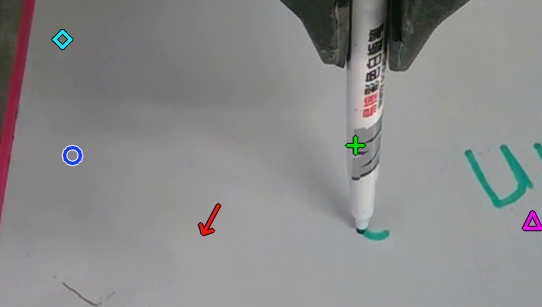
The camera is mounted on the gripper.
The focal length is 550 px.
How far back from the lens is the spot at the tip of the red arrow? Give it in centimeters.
21 cm
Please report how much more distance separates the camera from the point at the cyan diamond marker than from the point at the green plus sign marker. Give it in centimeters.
13 cm
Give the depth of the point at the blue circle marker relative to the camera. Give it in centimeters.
25 cm
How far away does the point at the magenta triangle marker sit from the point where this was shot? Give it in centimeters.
18 cm
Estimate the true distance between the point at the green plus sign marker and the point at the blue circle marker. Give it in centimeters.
14 cm
